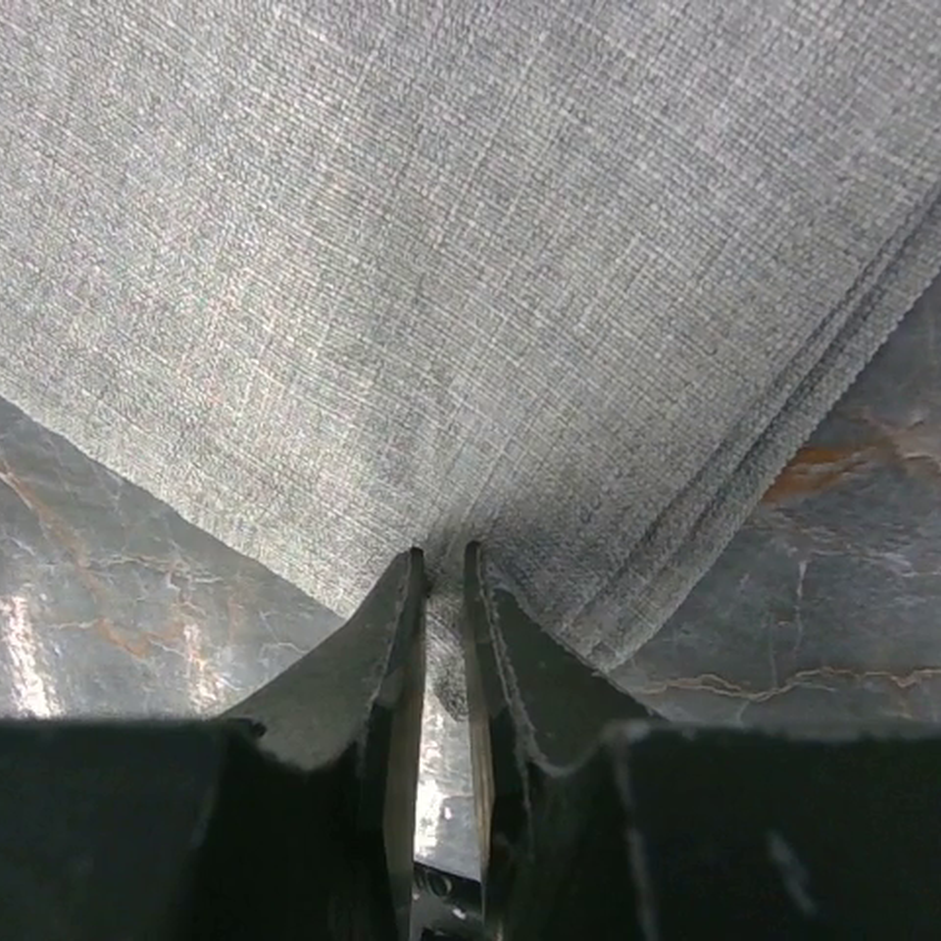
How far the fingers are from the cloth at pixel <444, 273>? The fingertips are 2.0 inches from the cloth at pixel <444, 273>.
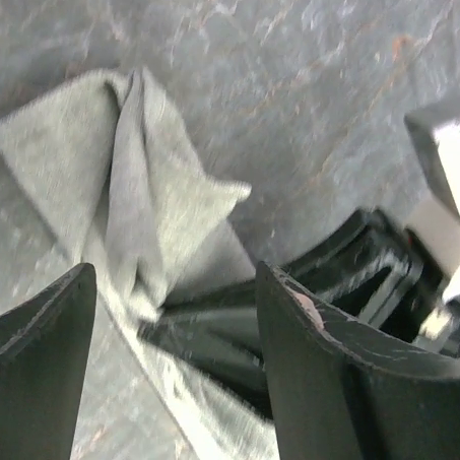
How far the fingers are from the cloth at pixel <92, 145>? The fingertips are 3.3 inches from the cloth at pixel <92, 145>.
